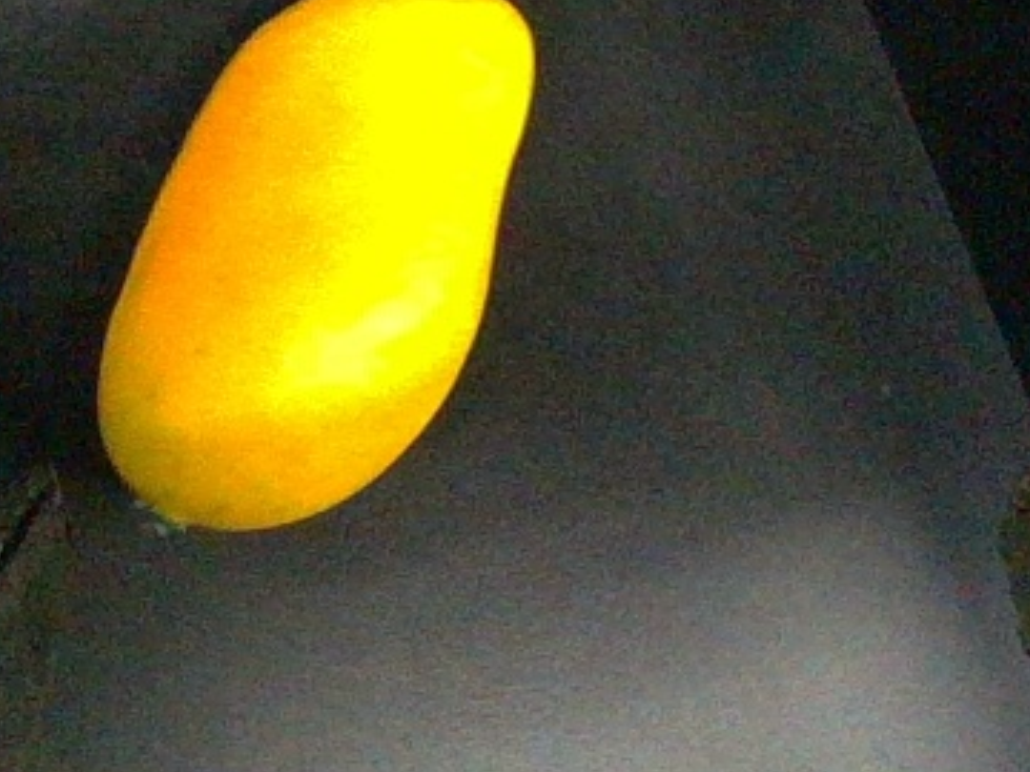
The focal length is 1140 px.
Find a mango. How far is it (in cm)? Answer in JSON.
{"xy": [301, 295], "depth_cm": 17.4}
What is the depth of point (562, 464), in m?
0.224
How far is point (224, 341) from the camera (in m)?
0.170
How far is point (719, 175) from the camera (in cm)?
25.5
